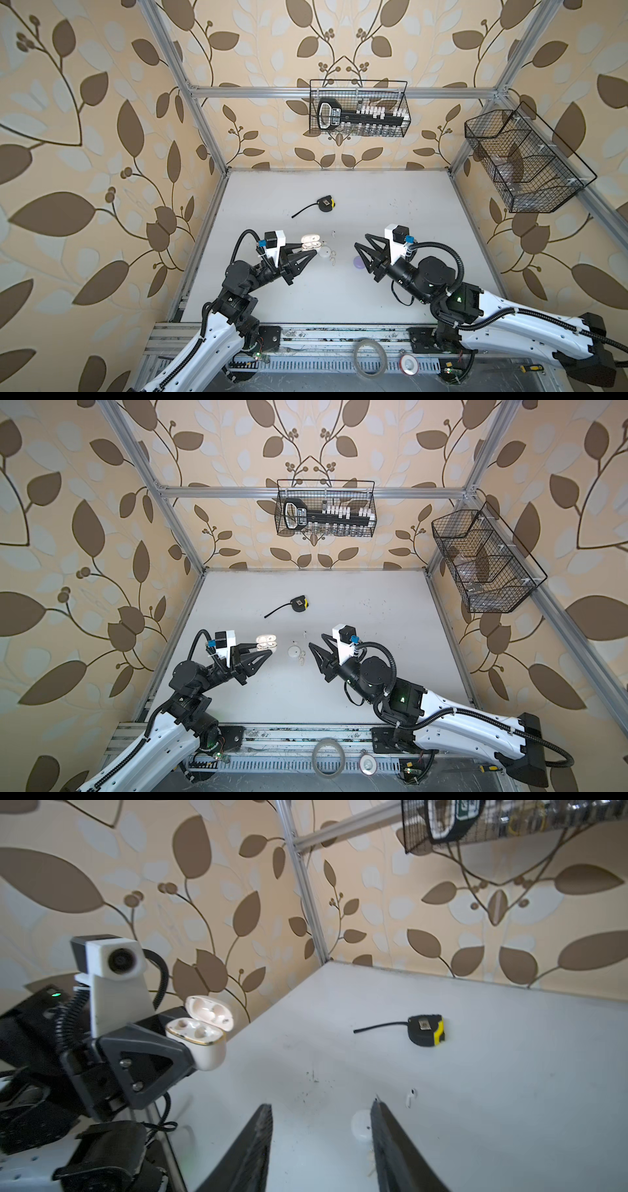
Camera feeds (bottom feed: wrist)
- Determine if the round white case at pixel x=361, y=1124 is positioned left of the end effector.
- No
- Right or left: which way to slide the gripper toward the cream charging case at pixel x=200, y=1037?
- I'd say left.
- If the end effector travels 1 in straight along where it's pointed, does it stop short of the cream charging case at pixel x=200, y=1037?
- Yes
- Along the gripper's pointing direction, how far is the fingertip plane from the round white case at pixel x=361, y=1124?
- 0.164 m.
